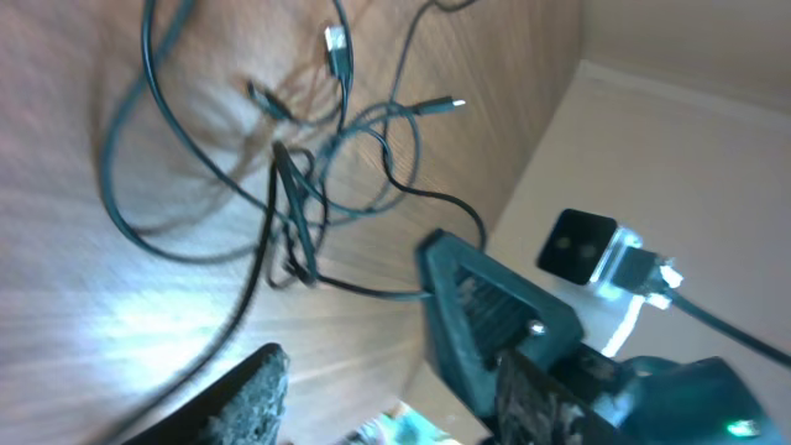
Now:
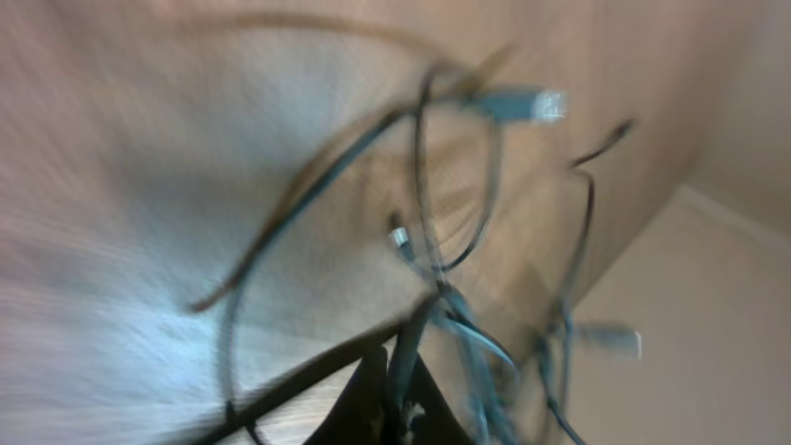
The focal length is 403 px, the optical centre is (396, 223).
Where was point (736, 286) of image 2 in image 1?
[639, 142]
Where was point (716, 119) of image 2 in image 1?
out of view
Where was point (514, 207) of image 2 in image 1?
[373, 85]
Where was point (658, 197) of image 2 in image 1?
[553, 76]
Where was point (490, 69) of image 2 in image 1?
out of view
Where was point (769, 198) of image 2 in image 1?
[649, 54]
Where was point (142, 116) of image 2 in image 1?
out of view
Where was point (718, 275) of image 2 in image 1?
[624, 136]
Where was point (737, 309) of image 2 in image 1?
[643, 163]
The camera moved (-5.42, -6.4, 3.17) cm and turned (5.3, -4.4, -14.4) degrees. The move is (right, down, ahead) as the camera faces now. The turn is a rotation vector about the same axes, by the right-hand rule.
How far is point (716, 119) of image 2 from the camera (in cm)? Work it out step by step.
Same point in image 1: out of view, so can't triangulate
Depth ≈ 55.4 cm
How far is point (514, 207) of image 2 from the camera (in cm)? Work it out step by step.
Same point in image 1: (373, 85)
Lens distortion: small
Without the rotation = (373, 85) rotated by (-5.3, 4.4, 14.4) degrees = (433, 127)
Shift in x = 433 − 514 = -81 px
Pixels from centre = 433 − 396 = 37 px
Depth = (focal length × move right − pixels from centre × move ahead) / shift = (403 × (-5.42) − 37 × 3.17) / (-81) = (-2184.26 − 117.29) / (-81) = -2301.55 / (-81) = 28.4 cm
